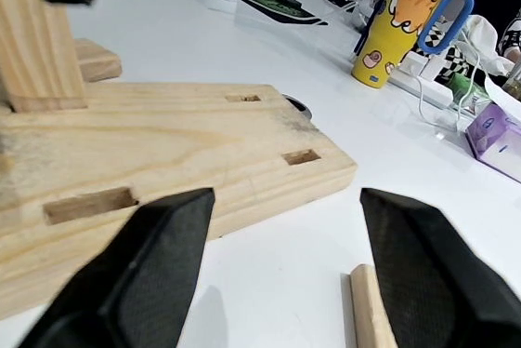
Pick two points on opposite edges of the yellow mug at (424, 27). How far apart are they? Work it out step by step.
True size ≈ 13.0 cm
Edge pixels: (381, 6), (450, 40)
Size in pixels = √((450 - 381)² + (40 - 6)²) = 77 px
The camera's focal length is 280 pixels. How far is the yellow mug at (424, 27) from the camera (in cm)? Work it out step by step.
Depth = focal length × true size / size in pixels = 280 × 13.0 / 77 = 47.3 cm
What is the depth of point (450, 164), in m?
0.388
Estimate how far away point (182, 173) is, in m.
0.159
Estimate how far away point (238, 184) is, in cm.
16.7
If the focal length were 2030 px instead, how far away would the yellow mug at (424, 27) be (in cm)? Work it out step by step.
Depth = focal length × true size / size in pixels = 2030 × 13.0 / 77 = 342.7 cm
